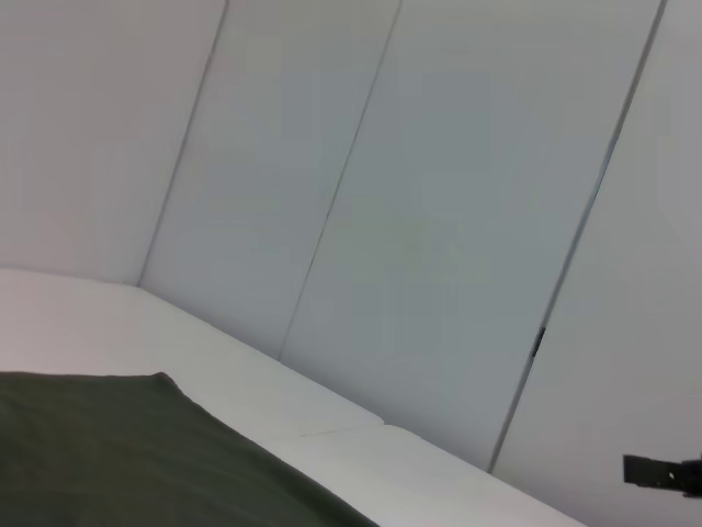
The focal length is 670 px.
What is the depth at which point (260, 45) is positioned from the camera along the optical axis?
1179 millimetres

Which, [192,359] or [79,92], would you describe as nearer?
[192,359]

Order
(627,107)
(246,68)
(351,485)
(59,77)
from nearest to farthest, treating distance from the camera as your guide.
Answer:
(351,485) < (627,107) < (59,77) < (246,68)

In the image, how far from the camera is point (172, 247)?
1.24 m

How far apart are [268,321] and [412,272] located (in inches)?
10.84

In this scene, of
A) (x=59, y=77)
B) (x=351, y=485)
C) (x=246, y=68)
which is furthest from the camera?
(x=246, y=68)

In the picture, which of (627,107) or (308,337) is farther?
(308,337)

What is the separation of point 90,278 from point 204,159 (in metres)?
0.29

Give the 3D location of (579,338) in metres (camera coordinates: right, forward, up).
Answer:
(0.308, 0.880, -0.092)

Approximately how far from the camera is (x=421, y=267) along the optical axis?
1.00m

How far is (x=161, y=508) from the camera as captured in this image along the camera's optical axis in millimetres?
486

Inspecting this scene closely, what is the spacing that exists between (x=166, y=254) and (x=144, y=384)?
557 mm

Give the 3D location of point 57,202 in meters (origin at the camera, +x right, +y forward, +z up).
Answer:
(-0.455, 1.070, 0.104)

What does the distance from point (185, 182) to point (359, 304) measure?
424 mm

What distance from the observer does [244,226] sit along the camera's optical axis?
1167 mm

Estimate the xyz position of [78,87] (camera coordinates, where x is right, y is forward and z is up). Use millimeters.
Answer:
(-408, 1037, 278)

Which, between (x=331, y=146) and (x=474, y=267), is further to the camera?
(x=331, y=146)

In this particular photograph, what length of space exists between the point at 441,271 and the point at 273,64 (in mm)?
482

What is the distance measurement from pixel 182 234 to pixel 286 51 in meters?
0.38

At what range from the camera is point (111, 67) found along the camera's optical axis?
3.512 ft

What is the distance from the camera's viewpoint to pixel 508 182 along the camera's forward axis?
0.94 metres

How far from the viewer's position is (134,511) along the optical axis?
1.539 feet

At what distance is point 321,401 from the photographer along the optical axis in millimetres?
934
